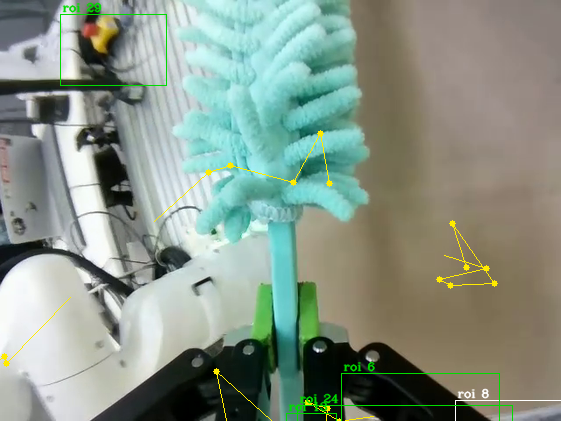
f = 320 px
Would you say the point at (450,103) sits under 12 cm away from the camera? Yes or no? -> no
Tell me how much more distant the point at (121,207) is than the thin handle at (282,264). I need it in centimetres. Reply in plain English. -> Something like 61 cm.
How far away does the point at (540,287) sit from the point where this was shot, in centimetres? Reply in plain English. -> Somewhere near 19 cm.
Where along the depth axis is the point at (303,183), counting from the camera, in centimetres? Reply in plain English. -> Looks like 10 cm.
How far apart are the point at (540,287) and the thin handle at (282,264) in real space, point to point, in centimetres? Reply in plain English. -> Roughly 23 cm in a straight line.
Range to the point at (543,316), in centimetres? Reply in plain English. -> It's roughly 19 cm from the lens.
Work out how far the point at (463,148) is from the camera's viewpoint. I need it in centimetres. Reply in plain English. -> It's 22 cm away.
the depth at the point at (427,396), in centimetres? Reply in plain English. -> Roughly 7 cm.
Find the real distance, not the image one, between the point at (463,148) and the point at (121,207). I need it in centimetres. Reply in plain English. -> Around 74 cm, point to point.
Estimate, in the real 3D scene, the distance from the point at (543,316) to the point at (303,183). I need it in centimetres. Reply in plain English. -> About 25 cm, straight-line.
